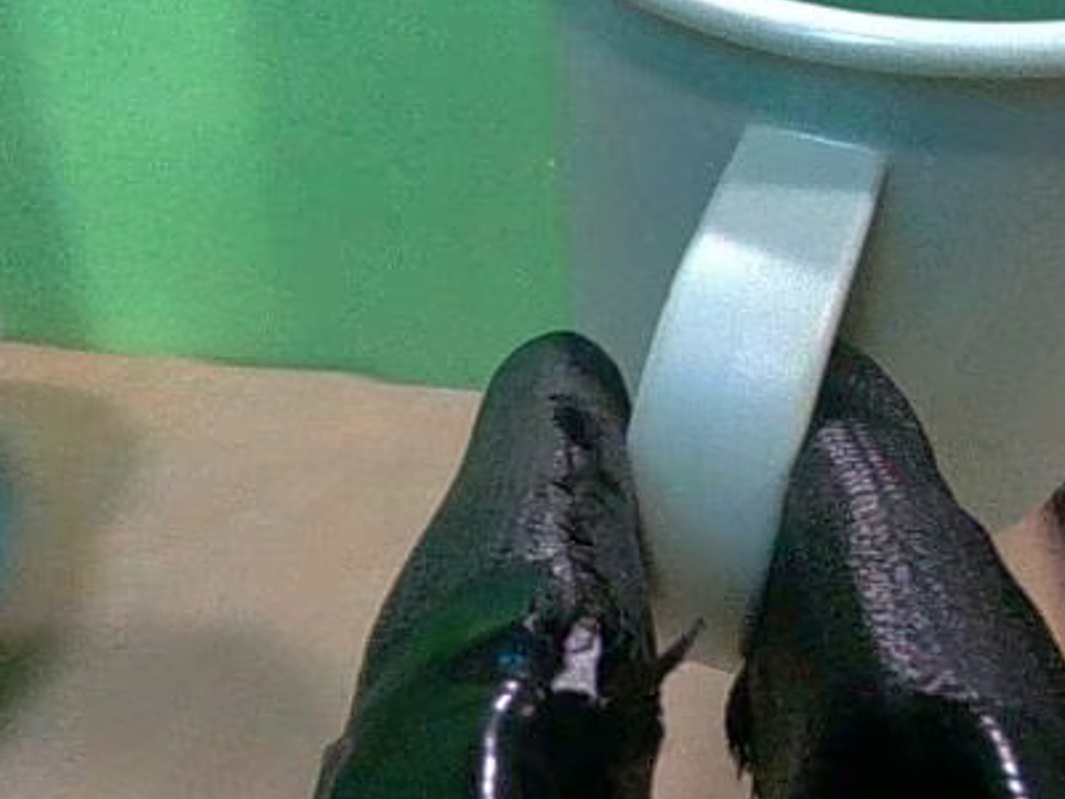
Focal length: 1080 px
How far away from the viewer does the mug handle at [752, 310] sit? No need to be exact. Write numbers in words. seven centimetres
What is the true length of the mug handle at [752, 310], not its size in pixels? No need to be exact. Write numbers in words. four centimetres
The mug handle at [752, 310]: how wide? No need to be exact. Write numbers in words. one centimetre
